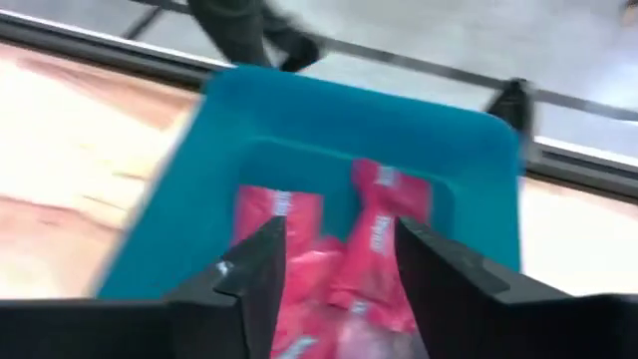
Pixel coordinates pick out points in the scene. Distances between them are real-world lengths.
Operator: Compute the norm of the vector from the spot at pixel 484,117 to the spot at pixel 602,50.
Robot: Best guess: 2054 millimetres.
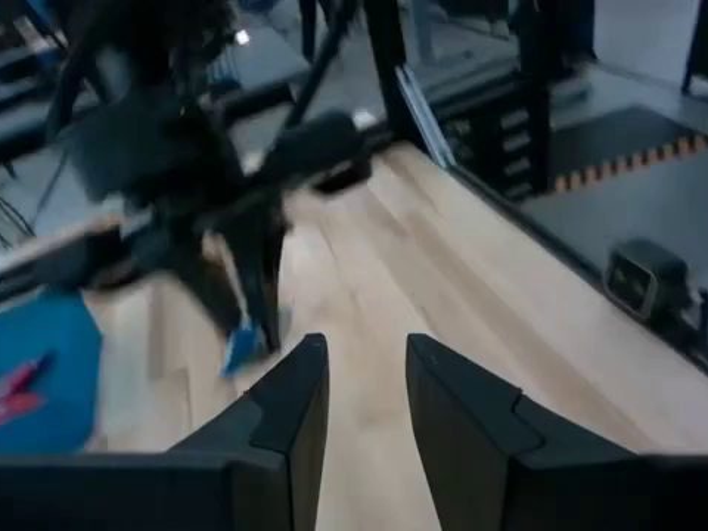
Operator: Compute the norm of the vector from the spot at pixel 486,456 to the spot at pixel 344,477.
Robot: Best guess: 296 millimetres.
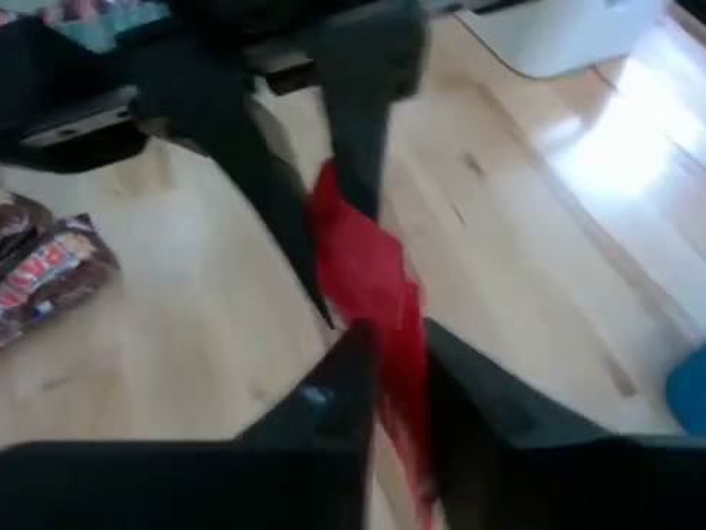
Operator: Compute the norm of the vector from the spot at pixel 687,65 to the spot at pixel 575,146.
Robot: Best guess: 152 millimetres.
